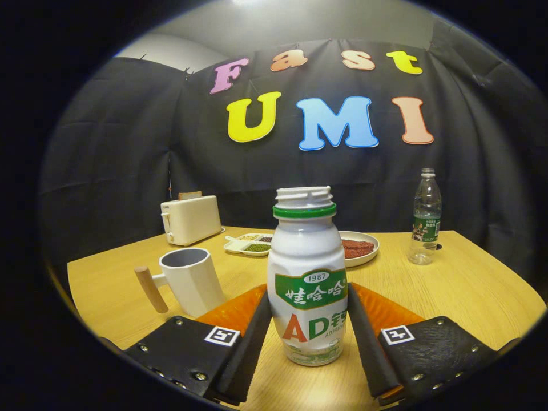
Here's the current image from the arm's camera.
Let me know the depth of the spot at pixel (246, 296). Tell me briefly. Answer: Measured from the camera, the spot at pixel (246, 296) is 11.7 centimetres away.
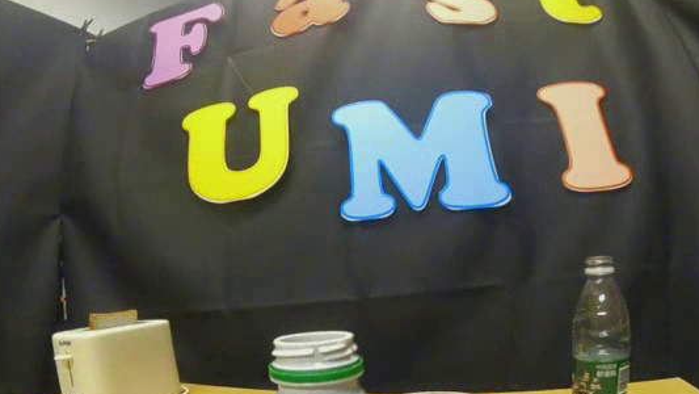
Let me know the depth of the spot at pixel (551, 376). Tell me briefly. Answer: Measured from the camera, the spot at pixel (551, 376) is 71.8 centimetres away.
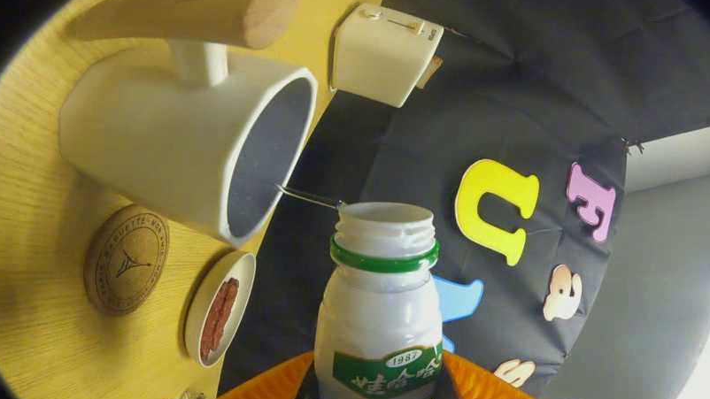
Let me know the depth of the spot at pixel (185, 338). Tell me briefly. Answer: Measured from the camera, the spot at pixel (185, 338) is 25.3 centimetres away.
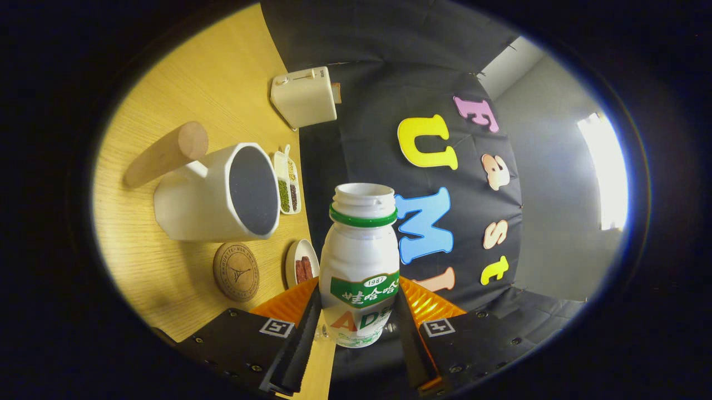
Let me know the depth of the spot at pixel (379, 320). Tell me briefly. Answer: Measured from the camera, the spot at pixel (379, 320) is 11.1 centimetres away.
